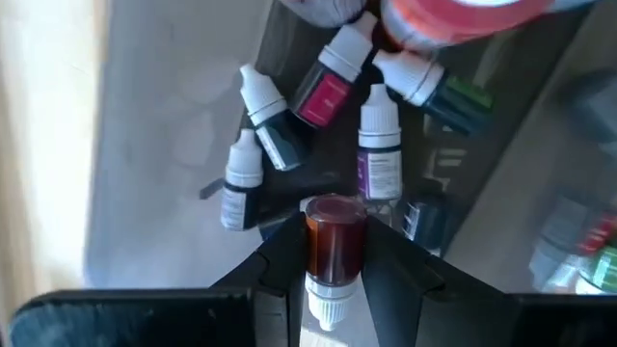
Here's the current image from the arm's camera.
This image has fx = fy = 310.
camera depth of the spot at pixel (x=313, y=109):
129 millimetres
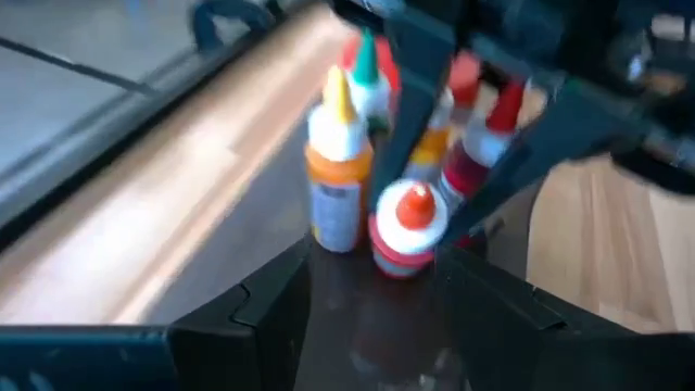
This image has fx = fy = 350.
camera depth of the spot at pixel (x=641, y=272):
242 millimetres
